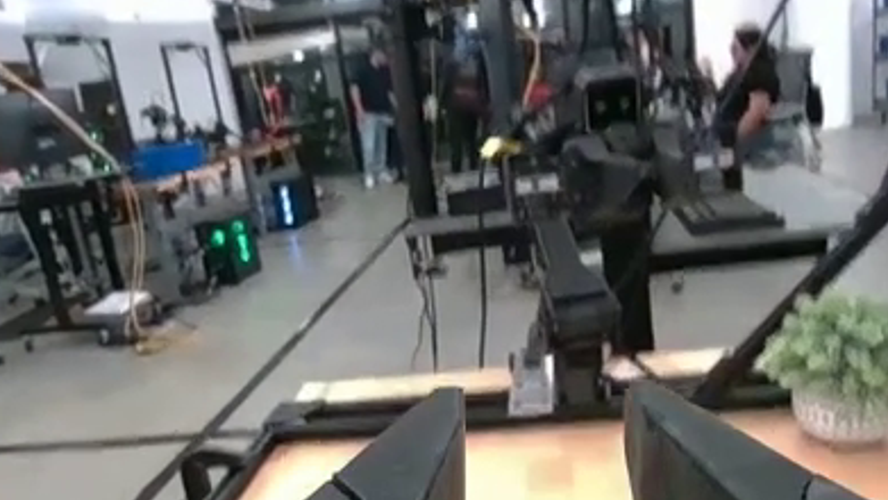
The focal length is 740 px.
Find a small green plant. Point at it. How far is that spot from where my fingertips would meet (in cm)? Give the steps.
Where the fingertips would meet: at (539, 406), depth: about 11.0 cm
Small green plant: at (852, 353), depth: about 66.2 cm
Ahead = object depth - fingertip depth = 66.2 - 11.0 = 55.2 cm
Right of the fingertips: about 33.5 cm
Down from the fingertips: about 4.9 cm
Straight-line distance = sqrt(ahead^2 + right^2 + down^2) = sqrt(55.2^2 + 33.5^2 + 4.9^2) = 64.8 cm
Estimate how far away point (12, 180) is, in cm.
406.5
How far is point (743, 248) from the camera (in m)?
1.253
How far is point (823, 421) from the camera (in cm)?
70.2
